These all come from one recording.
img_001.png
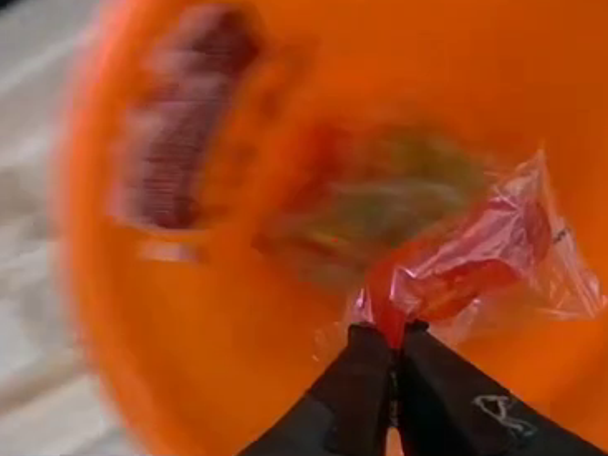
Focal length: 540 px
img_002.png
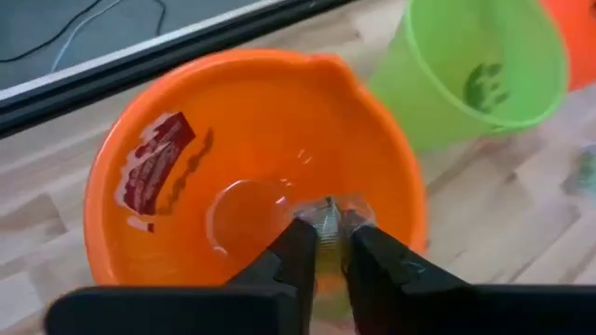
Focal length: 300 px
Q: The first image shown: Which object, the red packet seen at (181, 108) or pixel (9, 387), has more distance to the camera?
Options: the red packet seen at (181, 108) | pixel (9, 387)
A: pixel (9, 387)
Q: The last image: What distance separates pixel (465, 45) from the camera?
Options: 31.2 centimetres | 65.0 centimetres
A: 31.2 centimetres
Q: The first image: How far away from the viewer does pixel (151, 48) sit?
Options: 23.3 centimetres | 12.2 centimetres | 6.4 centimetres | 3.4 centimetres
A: 12.2 centimetres
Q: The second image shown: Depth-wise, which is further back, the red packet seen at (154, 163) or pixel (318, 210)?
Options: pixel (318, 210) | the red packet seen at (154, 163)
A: the red packet seen at (154, 163)
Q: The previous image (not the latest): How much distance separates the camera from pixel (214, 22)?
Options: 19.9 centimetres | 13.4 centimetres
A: 13.4 centimetres
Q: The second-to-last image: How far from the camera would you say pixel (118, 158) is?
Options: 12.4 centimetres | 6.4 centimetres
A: 12.4 centimetres
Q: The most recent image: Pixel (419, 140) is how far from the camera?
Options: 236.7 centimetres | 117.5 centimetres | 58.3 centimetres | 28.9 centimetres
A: 28.9 centimetres
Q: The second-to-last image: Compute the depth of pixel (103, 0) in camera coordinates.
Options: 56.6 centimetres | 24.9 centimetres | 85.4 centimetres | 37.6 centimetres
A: 24.9 centimetres
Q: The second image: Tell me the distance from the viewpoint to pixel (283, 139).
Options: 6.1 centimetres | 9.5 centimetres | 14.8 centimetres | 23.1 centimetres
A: 23.1 centimetres
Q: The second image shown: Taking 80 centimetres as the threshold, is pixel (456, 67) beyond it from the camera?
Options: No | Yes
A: No
